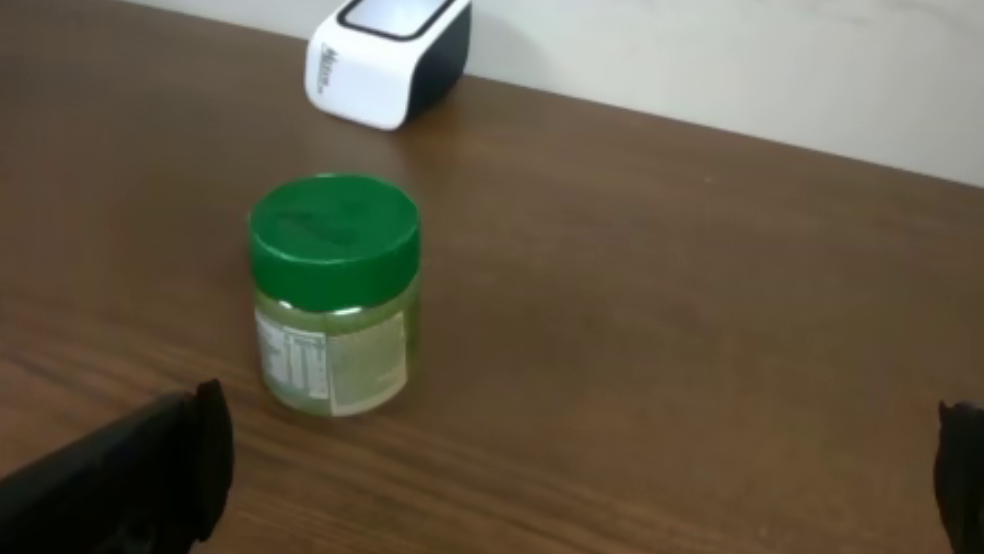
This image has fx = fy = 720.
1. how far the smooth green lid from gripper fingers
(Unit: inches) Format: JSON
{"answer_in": 8.2}
